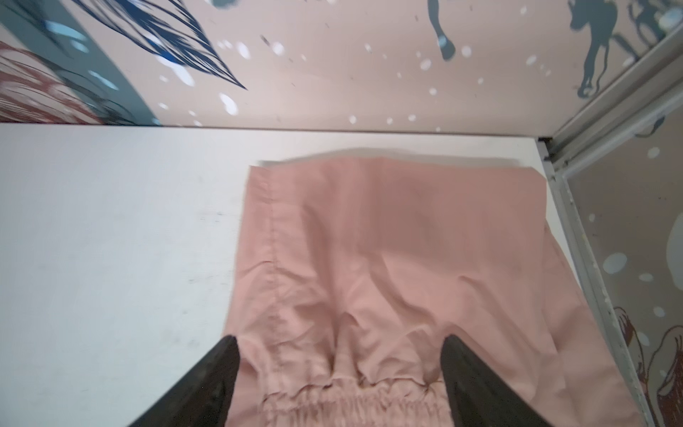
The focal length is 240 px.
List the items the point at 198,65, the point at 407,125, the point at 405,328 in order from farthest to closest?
1. the point at 407,125
2. the point at 198,65
3. the point at 405,328

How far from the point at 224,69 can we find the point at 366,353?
31.3 centimetres

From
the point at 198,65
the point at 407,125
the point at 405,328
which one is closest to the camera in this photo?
the point at 405,328

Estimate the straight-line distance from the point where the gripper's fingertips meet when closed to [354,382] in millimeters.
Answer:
117

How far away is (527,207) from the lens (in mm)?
232

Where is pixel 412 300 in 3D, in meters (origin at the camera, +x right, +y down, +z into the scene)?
(0.063, 0.074, 0.210)

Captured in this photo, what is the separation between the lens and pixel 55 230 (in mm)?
274

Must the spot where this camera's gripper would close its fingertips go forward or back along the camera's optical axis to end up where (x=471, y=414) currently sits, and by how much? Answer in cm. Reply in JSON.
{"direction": "back", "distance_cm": 1.7}

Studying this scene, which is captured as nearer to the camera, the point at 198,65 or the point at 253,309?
the point at 253,309

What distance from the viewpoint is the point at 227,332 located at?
0.224 metres

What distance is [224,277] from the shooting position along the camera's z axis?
0.830ft

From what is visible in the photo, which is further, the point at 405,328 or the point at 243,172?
the point at 243,172

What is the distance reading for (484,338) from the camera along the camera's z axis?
0.192m

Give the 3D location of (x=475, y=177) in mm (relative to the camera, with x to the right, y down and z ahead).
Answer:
(138, -30, 245)

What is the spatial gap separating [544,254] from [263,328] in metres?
0.277

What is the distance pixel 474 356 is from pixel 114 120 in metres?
0.485

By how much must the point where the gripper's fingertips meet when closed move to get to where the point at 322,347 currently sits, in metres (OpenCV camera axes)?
(-0.013, 0.052, 0.096)

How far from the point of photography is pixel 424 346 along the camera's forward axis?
7.73 inches

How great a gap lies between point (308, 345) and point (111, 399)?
7.56 inches

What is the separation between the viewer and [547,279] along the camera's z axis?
0.768 ft

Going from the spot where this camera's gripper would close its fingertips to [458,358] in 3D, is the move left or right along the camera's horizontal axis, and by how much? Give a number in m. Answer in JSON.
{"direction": "right", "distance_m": 0.041}

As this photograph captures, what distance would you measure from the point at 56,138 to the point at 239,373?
389 mm

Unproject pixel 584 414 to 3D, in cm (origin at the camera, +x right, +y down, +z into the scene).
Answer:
(19.8, 15.5, 19.4)

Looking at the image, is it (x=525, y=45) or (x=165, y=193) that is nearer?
(x=525, y=45)

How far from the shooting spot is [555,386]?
0.195 m

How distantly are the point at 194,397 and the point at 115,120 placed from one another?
431 millimetres

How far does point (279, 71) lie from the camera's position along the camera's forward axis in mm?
275
